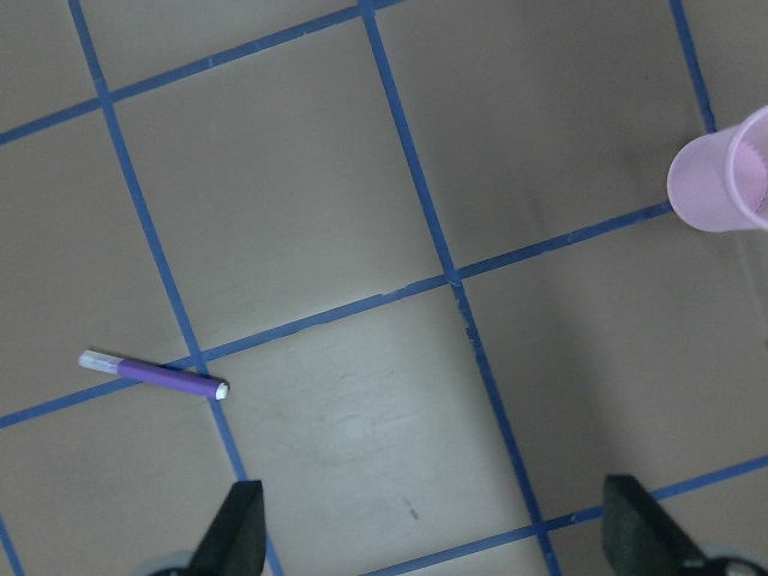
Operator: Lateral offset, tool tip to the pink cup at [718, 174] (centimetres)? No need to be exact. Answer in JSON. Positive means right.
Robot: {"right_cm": 22}
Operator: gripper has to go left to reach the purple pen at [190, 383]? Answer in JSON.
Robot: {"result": true}
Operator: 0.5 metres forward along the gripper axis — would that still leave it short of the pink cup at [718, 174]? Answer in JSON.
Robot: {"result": false}
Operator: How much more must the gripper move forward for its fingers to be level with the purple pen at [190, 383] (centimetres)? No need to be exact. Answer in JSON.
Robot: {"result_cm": 33}
